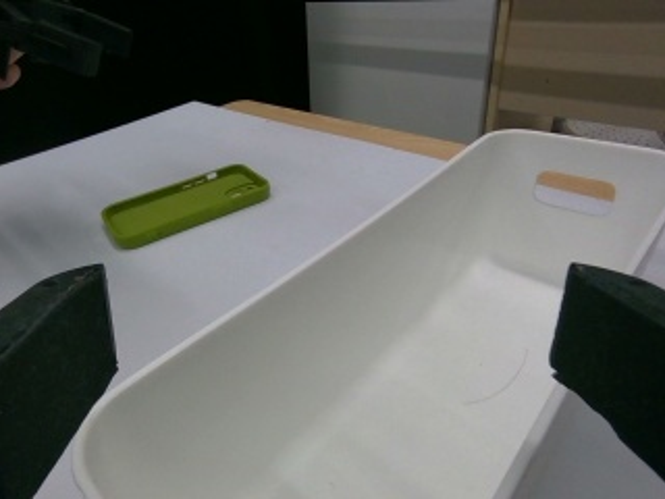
- What's the camera depth reading for the spot at pixel x=131, y=63? Use a full sentence.
- Looking through the camera, the spot at pixel x=131, y=63 is about 105cm away.
- Which of these two is further from the camera: the spot at pixel x=246, y=221, the spot at pixel x=202, y=142? Use a full sentence.
- Checking the spot at pixel x=246, y=221 against the spot at pixel x=202, y=142, the farther from the camera turns out to be the spot at pixel x=202, y=142.
- What distance separates the spot at pixel x=441, y=421 from the camera? Use a full sentence.
- The range from the camera to the spot at pixel x=441, y=421 is 22cm.
- I'm checking: the spot at pixel x=464, y=260 further than 20cm from the camera? Yes or no?
- yes
- camera to the spot at pixel x=508, y=71 distance pls
Use a full sentence.
- The range from the camera to the spot at pixel x=508, y=71 is 144cm.
- Please report the distance between the lens and the spot at pixel x=202, y=94. Use a full sentence.
- The camera sees the spot at pixel x=202, y=94 at a depth of 124cm.
- Find the distance between the spot at pixel x=246, y=221 and the spot at pixel x=508, y=71. Use a full sentence.
- A straight line from the spot at pixel x=246, y=221 to the spot at pixel x=508, y=71 would be 131cm long.
